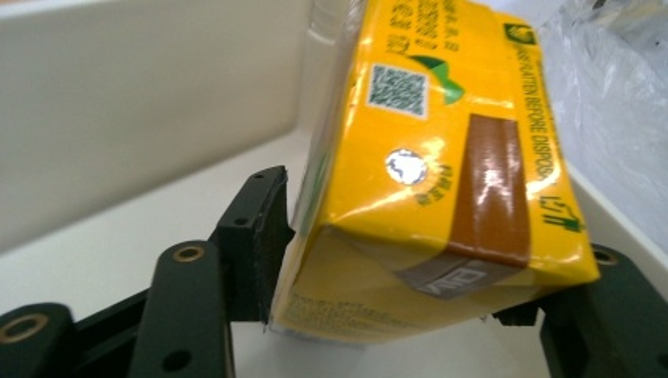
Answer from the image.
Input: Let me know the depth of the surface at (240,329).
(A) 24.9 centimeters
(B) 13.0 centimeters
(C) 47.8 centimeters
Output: B
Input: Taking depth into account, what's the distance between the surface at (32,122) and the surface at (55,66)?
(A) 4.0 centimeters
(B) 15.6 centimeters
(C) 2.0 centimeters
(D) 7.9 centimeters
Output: C
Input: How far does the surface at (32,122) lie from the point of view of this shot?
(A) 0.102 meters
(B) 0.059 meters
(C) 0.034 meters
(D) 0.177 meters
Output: A
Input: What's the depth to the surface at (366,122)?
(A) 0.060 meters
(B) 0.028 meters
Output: A
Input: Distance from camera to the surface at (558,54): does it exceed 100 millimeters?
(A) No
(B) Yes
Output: B
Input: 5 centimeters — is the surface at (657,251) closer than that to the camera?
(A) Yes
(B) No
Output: B
